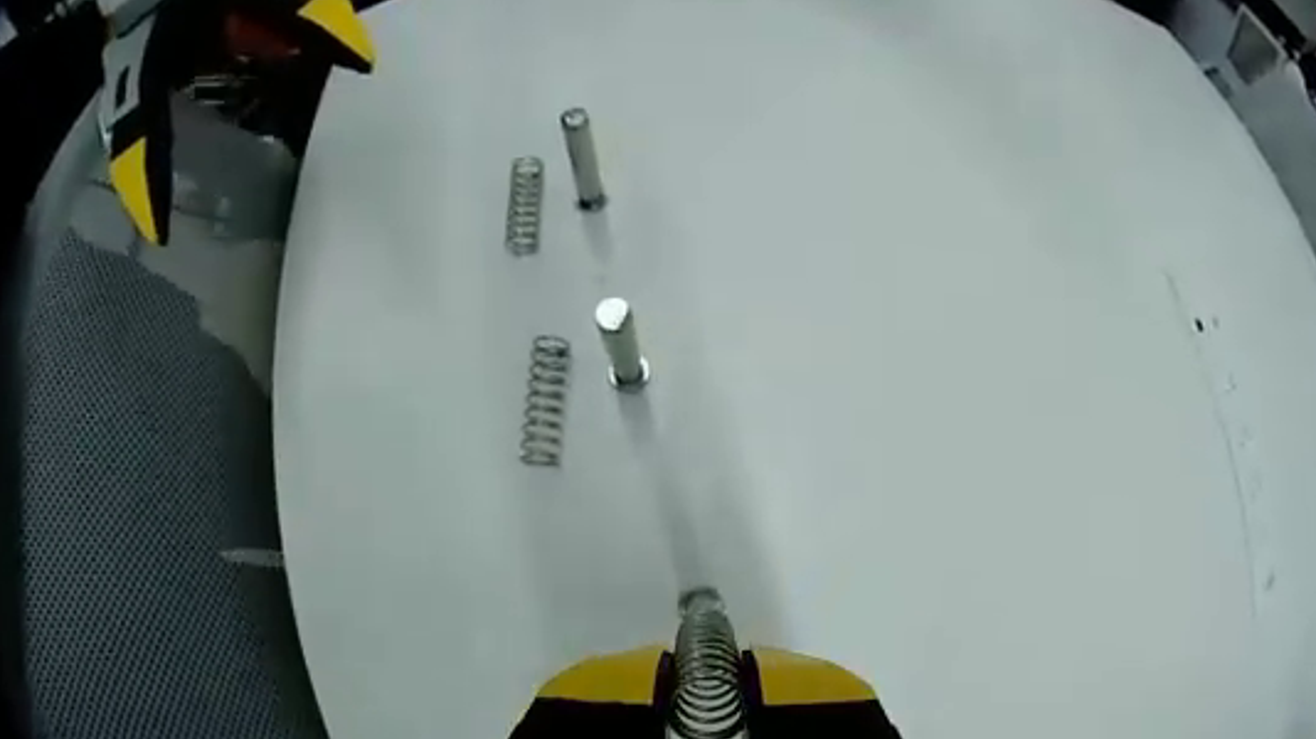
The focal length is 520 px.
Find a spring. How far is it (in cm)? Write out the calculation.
Position in the image: (550, 353)
Endpoints: (539, 463), (552, 335)
Span in the image = √((552 − 539)² + (463 − 335)²) = 129 px
Actual span ≈ 5.5 cm
Distance = focal length × actual span ÷ span in the image = 520 × 5.5 ÷ 129 = 22.2 cm
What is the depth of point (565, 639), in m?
0.187
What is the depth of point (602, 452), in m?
0.206
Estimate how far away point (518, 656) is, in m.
0.184
